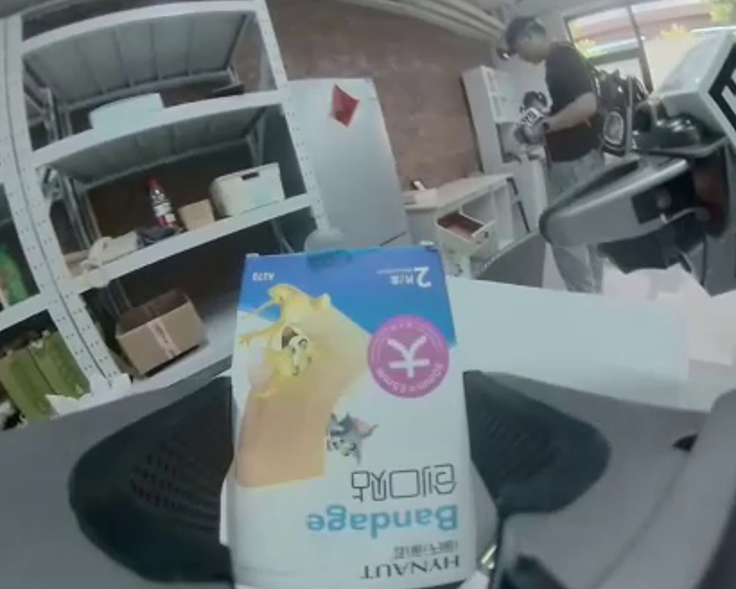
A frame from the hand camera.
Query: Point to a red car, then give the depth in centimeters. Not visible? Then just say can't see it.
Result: can't see it
Query: How far is the spot at [485, 189] from where the picture was taken?
Result: 209cm
Query: Point to a small bandage package. Not visible? Then just say can't see it.
Result: [349, 419]
